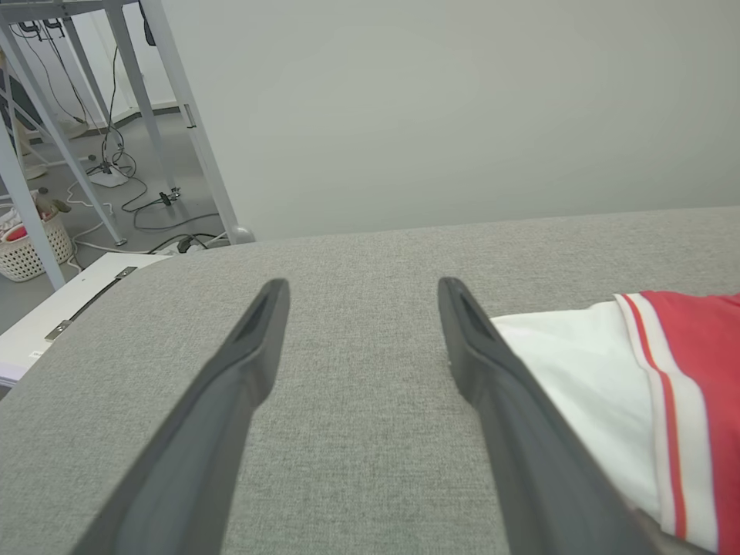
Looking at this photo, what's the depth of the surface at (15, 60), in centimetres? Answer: roughly 85.7 cm
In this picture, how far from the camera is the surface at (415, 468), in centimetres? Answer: roughly 18.1 cm
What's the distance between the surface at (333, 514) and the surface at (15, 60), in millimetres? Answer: roughly 1313 mm
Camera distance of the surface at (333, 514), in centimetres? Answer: roughly 16.9 cm
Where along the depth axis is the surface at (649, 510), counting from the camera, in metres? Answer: roughly 0.158 m
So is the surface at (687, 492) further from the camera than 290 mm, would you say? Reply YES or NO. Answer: NO
